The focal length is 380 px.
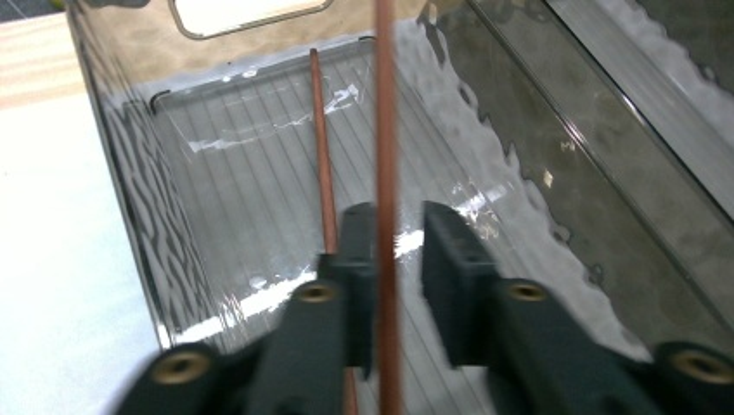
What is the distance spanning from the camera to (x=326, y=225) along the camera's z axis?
188mm

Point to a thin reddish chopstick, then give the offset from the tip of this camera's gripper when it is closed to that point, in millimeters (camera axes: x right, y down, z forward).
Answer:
(386, 104), offset (-5, -33, -21)

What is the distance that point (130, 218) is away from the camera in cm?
11.2

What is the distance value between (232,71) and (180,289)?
15.1 centimetres

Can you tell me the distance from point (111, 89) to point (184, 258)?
7.2 cm

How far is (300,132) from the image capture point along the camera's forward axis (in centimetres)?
21.5

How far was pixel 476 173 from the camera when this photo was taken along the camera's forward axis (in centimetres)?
21.4

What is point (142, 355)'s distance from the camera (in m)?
0.164

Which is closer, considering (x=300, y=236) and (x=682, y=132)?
(x=300, y=236)

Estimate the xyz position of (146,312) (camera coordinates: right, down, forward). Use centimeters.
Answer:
(-10.1, 4.8, 17.1)

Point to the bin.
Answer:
(122, 199)

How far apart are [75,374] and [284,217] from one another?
4.35 inches

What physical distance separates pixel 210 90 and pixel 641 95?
0.936ft

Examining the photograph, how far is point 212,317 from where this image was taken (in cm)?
16.9

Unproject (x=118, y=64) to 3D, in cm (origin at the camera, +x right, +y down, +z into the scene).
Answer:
(-11.5, -6.6, 17.3)

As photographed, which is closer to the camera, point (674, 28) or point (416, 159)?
point (416, 159)

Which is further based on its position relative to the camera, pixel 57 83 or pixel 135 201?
pixel 57 83

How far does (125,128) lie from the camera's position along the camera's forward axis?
5.62 inches

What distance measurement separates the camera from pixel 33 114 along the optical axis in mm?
204
